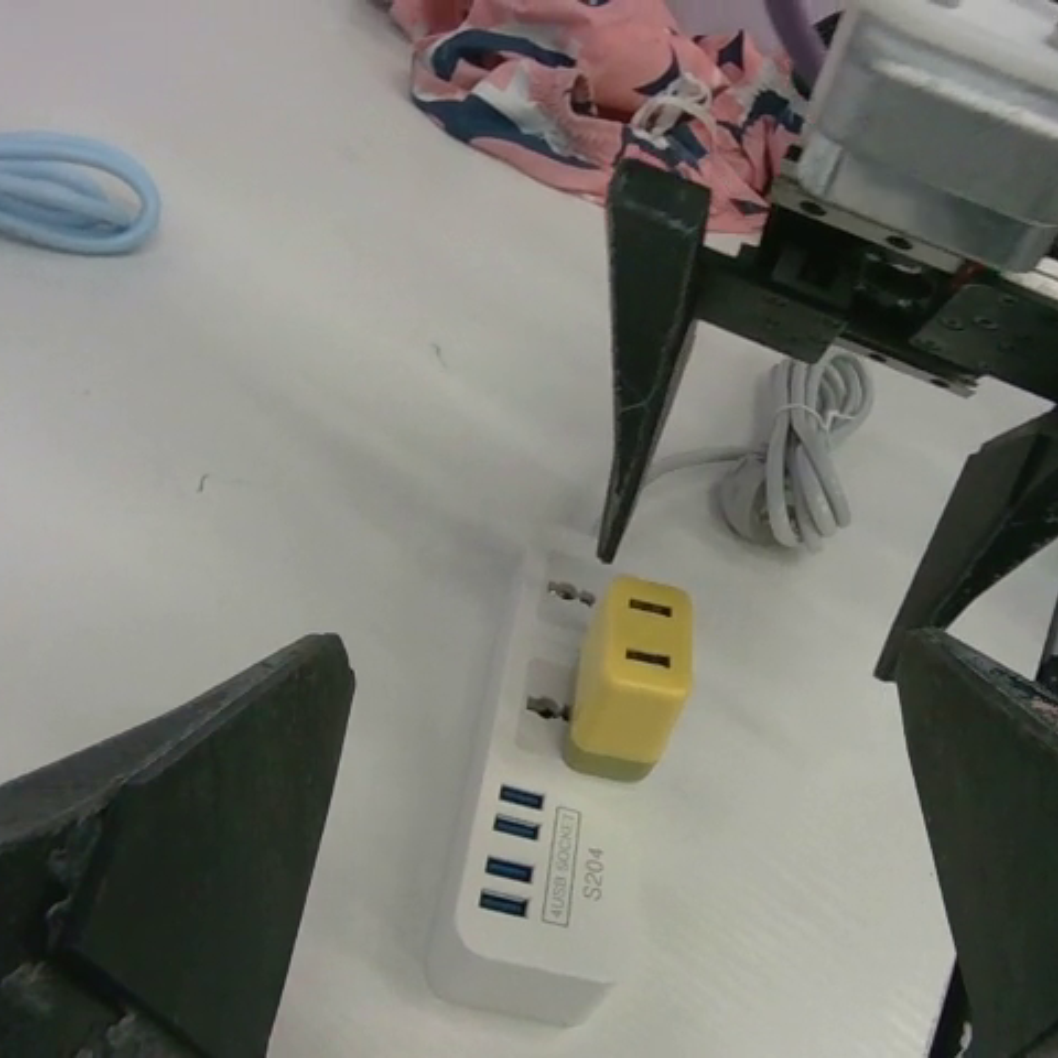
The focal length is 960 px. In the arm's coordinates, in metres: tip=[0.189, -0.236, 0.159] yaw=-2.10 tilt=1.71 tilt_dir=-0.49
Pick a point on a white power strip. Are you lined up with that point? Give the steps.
White power strip: at (534, 920)
Spot straight below the gripper: (459, 987)
Offset right in the image ≈ 0.015 m
Offset up in the image ≈ 0.014 m
Image right, in the arm's axes = (cos(yaw), sin(yaw)) = (cos(-2.10), sin(-2.10)) = (-0.505, -0.863)
Image up, in the arm's axes = (-sin(yaw), cos(yaw)) = (0.863, -0.505)
Move = offset right × image right + offset up × image up = 0.015 × (-0.505, -0.863) + 0.014 × (0.863, -0.505) = (0.005, -0.020) m
New position = tip + move = (0.189, -0.236) + (0.005, -0.020) = (0.194, -0.256) m
Distance to move = √(0.005² + (-0.020)²) = 0.021 m
Lined up (within 0.02 m)? 0.021 ≥ 0.02, so no
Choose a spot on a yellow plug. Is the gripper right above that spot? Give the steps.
Yellow plug: at (638, 644)
Spot straight below the gripper: (459, 987)
Offset right in the image ≈ 0.028 m
Offset up in the image ≈ 0.072 m
Image right, in the arm's axes = (cos(yaw), sin(yaw)) = (cos(-2.10), sin(-2.10)) = (-0.505, -0.863)
Image up, in the arm's axes = (-sin(yaw), cos(yaw)) = (0.863, -0.505)
Move = offset right × image right + offset up × image up = 0.028 × (-0.505, -0.863) + 0.072 × (0.863, -0.505) = (0.048, -0.061) m
New position = tip + move = (0.189, -0.236) + (0.048, -0.061) = (0.237, -0.297) m
Distance to move = √(0.048² + (-0.061)²) = 0.078 m
Lined up (within 0.02 m)? 0.078 ≥ 0.02, so no
